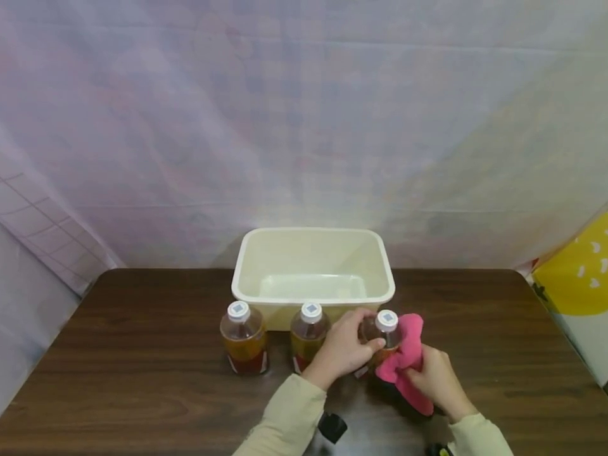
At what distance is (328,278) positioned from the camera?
70.2 cm

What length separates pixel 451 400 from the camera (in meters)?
0.390

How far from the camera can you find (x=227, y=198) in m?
0.574

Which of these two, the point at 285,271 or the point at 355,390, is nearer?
the point at 355,390

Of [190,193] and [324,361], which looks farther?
[190,193]

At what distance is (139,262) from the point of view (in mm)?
720

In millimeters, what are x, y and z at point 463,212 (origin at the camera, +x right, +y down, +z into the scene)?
(307, -33, 574)

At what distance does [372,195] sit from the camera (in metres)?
0.542

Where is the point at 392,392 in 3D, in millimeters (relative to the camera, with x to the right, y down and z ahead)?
(153, 315, 524)

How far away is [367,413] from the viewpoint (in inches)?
19.65

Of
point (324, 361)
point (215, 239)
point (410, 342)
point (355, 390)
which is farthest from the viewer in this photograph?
point (215, 239)

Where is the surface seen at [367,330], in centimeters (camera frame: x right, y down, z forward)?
(9.7, 17.3, 46.3)

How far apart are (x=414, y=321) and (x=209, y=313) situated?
410mm

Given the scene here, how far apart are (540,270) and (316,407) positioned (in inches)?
26.34

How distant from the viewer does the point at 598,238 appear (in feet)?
1.817

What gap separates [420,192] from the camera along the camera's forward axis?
529mm

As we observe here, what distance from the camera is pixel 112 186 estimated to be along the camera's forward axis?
1.742 feet

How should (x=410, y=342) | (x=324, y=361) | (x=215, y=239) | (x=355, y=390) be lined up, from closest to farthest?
1. (x=324, y=361)
2. (x=410, y=342)
3. (x=355, y=390)
4. (x=215, y=239)

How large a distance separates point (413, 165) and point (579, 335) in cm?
51.4

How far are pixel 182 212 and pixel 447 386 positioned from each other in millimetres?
530

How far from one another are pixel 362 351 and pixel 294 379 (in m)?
0.095

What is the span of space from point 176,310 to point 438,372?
0.507 meters
